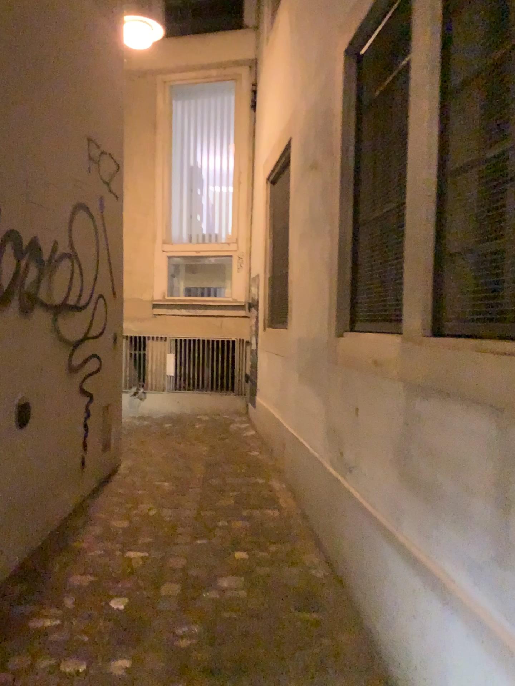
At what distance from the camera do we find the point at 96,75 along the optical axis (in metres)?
3.34

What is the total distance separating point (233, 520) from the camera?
121 inches

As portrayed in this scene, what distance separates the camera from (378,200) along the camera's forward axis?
2299 millimetres

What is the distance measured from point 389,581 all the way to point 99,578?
1.25 metres

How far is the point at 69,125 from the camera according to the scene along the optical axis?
9.57ft

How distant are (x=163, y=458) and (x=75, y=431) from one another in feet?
3.66

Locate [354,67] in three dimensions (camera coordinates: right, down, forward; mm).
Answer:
(434, -1194, 2523)

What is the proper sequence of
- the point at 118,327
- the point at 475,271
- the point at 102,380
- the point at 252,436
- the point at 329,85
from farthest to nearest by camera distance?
the point at 252,436
the point at 118,327
the point at 102,380
the point at 329,85
the point at 475,271

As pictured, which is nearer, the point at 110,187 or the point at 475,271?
the point at 475,271

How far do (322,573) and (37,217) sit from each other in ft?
6.74

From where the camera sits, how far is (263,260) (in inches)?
194

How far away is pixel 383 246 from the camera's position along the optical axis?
2213 mm

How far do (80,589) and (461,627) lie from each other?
1565 millimetres

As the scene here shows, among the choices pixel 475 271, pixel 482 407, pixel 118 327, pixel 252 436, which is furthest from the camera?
pixel 252 436

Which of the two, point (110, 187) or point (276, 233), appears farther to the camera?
point (276, 233)

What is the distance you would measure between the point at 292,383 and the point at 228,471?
79cm

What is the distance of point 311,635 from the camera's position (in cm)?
208

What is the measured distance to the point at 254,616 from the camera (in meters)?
2.19

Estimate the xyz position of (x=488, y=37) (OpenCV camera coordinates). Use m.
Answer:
(0.62, -0.80, 1.52)

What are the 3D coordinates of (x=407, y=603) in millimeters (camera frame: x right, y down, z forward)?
(451, 798, 1692)

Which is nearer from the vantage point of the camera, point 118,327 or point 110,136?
point 110,136

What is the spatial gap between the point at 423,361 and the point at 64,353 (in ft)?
6.41

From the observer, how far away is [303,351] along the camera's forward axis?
3.30 m
